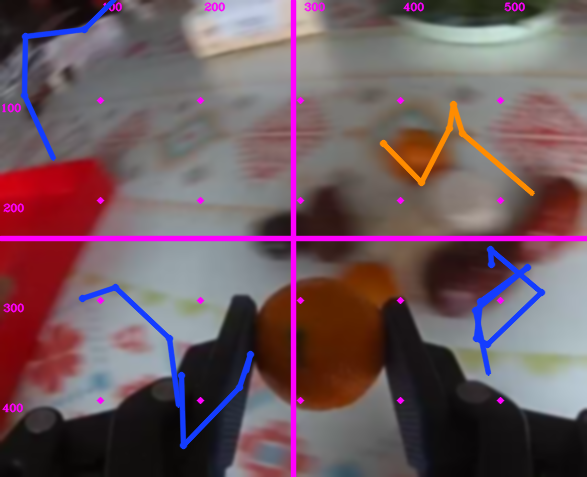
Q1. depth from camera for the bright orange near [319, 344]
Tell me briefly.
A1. Its depth is about 10.0 cm.

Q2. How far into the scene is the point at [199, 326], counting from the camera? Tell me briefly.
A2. Roughly 22.8 cm.

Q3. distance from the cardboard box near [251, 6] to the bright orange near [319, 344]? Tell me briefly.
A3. Roughly 37.8 cm in a straight line.

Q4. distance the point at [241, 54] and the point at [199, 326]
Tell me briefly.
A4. roughly 30.8 cm

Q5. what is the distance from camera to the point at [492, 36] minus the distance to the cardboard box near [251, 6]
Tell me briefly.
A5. My estimate is -8.5 cm.

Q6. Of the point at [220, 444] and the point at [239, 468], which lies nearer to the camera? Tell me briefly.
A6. The point at [220, 444].

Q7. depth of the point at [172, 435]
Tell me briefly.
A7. About 7.0 cm.

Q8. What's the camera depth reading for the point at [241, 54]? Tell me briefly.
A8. 42.1 cm or so.

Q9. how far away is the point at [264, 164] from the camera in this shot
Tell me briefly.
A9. The camera is 29.6 cm from the point at [264, 164].

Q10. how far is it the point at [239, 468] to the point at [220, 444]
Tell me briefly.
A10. Just about 12.3 cm.

